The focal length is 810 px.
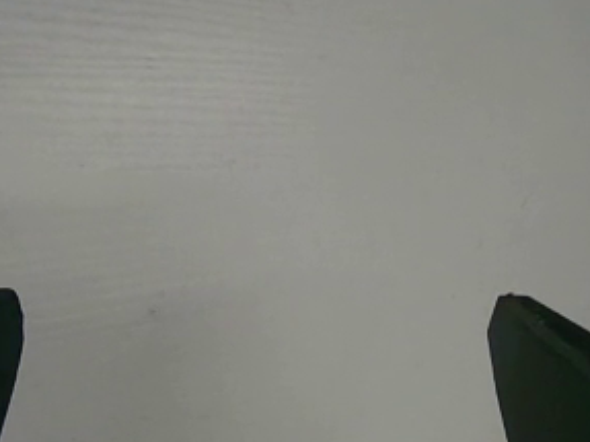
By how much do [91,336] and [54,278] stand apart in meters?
0.025

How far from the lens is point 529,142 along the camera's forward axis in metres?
0.394

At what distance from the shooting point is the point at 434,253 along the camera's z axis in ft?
1.208

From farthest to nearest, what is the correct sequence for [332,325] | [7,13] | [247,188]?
[332,325] > [247,188] > [7,13]

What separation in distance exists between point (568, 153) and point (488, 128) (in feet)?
0.214

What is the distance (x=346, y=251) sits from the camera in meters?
0.336

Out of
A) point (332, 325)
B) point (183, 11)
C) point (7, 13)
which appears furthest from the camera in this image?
point (332, 325)

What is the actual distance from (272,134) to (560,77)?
174 mm

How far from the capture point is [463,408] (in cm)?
39.9

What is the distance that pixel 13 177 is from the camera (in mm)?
249

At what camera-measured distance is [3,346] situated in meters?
0.141

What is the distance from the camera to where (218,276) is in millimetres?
300

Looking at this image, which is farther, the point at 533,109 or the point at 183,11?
the point at 533,109

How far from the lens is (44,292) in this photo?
0.858 feet

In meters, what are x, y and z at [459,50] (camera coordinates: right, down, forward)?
(0.072, -0.075, 0.355)

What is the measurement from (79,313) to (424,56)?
179 mm

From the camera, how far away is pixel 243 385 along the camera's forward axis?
31.7 centimetres

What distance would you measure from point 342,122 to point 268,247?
0.059 meters

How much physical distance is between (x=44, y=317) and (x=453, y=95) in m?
0.200

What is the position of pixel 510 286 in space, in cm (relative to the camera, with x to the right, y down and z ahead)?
(10.8, 3.3, 40.6)

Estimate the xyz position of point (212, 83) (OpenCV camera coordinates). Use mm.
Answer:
(-29, -49, 285)

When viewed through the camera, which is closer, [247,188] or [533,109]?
[247,188]
